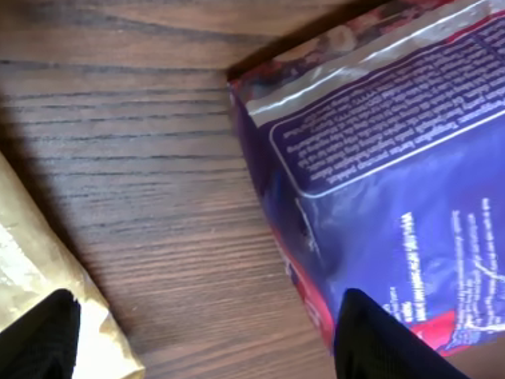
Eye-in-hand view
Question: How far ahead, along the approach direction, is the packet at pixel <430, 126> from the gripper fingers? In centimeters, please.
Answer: 1.8

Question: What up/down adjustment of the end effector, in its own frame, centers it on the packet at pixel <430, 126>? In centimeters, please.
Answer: up 3.7

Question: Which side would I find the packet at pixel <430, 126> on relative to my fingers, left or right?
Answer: right

